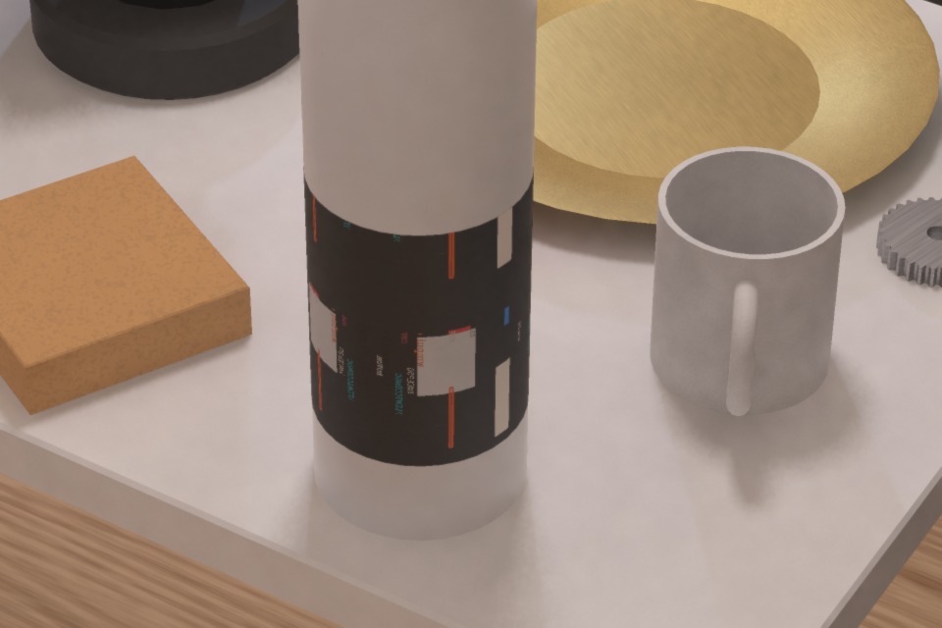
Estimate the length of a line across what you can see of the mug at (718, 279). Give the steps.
Real size ≈ 7.6 cm
Edges: (653, 276), (836, 286)
Apparent size = √((836 - 653)² + (286 - 276)²) = 183 px
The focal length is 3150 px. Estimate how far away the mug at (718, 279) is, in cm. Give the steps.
Distance = focal length × real size / apparent size = 3150 × 7.6 / 183 = 130.8 cm
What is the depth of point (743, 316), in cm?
126.9
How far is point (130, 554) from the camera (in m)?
2.418
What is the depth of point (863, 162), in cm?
144.2
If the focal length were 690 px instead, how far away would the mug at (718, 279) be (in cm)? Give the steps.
Distance = focal length × real size / apparent size = 690 × 7.6 / 183 = 28.7 cm
